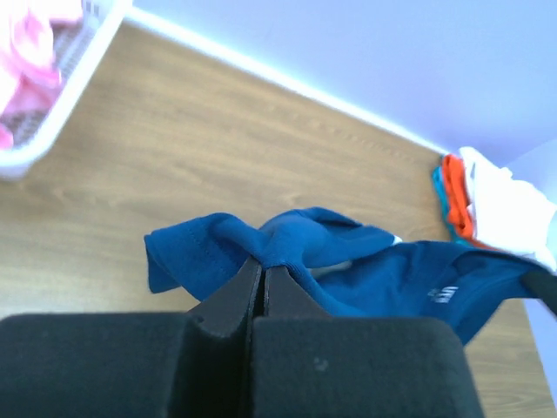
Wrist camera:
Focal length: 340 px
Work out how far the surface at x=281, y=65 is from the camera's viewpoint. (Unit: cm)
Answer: 62.4 centimetres, roughly.
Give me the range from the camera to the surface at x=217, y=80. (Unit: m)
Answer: The surface at x=217, y=80 sits about 0.558 metres away.
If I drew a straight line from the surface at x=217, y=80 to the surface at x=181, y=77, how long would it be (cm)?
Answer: Around 5.9 centimetres, point to point.
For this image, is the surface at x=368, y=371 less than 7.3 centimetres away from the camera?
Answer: Yes.
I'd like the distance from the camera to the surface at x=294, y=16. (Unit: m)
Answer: I'd estimate 0.539 metres.
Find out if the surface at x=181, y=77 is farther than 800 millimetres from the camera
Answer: No.
